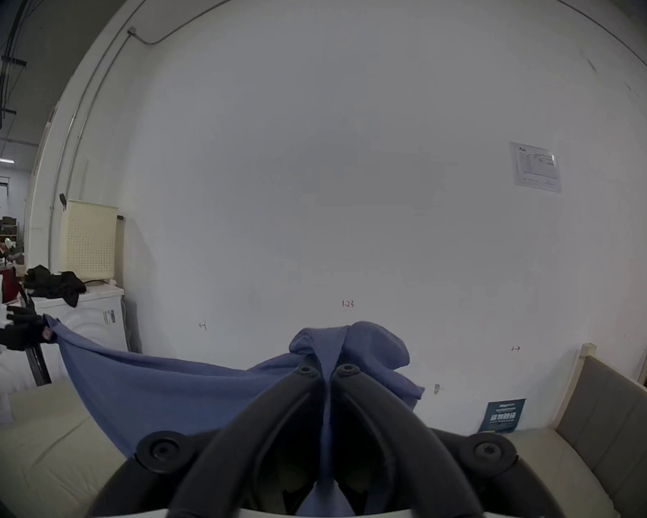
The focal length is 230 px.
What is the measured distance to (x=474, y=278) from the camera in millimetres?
629

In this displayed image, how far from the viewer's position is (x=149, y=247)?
1.050 m

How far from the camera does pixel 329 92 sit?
2.485 ft

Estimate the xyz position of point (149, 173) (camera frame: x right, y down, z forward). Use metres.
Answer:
(-1.040, -0.504, 1.071)

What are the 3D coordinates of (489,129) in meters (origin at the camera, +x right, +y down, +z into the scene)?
(0.581, -0.457, 0.596)

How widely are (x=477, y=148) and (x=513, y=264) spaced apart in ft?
1.327

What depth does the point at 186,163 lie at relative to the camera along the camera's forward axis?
3.164 ft

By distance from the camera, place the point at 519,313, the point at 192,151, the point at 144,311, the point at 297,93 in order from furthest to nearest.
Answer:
1. the point at 144,311
2. the point at 192,151
3. the point at 297,93
4. the point at 519,313

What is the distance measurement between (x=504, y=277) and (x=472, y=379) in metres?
0.362

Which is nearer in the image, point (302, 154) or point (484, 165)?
point (484, 165)

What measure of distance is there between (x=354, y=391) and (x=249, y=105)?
112.8cm

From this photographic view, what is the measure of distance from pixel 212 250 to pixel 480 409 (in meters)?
1.223

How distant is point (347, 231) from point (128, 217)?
1398 mm

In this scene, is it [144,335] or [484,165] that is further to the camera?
[144,335]

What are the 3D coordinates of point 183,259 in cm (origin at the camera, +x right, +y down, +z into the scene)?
(-64.8, 0.4, 95.8)

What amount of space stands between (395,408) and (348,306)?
690mm

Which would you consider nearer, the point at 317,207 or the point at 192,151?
the point at 317,207

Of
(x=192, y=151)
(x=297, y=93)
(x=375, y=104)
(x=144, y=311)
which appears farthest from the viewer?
(x=144, y=311)

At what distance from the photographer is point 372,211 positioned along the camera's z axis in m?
0.721

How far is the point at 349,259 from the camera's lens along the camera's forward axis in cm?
74.2

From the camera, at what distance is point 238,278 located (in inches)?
33.97

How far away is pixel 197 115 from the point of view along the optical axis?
95.8cm

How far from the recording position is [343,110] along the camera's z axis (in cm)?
74.3
